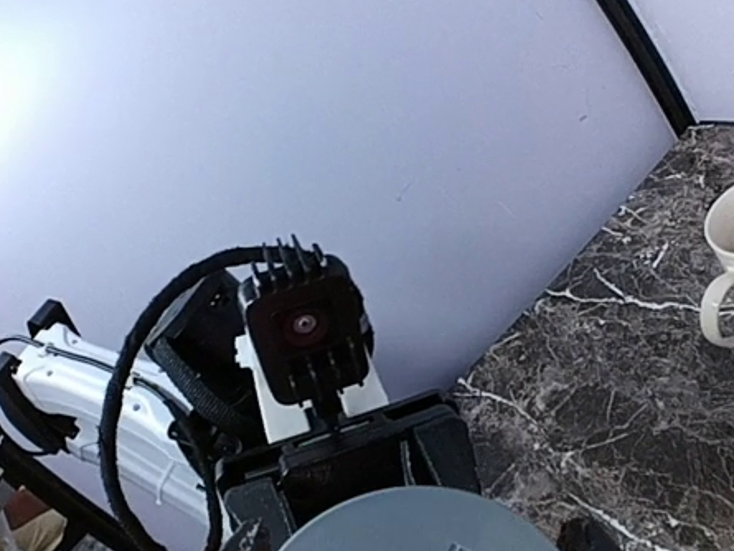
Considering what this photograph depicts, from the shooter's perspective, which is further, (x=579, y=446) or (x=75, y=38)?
(x=75, y=38)

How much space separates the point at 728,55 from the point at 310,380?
72.1 centimetres

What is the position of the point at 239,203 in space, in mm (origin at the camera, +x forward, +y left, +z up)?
(638, 147, 82)

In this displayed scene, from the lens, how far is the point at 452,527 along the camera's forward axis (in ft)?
0.265

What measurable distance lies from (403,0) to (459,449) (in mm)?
596

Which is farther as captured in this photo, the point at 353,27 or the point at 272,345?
the point at 353,27

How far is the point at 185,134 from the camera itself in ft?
1.985

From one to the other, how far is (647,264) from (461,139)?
10.96 inches

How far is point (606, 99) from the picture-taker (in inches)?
29.31

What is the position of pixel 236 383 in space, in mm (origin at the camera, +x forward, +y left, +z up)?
(270, 64, -53)

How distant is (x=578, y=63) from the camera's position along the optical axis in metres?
0.720

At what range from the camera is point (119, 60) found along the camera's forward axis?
566 mm

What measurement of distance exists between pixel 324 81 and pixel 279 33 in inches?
3.06

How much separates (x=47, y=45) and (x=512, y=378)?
2.166ft

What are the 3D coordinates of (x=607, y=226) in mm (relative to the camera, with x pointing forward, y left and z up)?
(711, -323, 65)

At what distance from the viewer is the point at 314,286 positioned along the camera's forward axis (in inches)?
6.75

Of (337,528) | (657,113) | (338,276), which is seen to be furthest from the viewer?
(657,113)

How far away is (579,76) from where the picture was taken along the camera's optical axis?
2.378ft

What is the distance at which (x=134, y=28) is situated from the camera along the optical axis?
1.845 feet

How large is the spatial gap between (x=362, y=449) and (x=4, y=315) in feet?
1.894

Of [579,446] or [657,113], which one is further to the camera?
[657,113]

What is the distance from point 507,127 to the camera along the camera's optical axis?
2.325 feet

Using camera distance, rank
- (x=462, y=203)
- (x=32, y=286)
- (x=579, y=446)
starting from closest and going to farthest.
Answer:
1. (x=579, y=446)
2. (x=32, y=286)
3. (x=462, y=203)
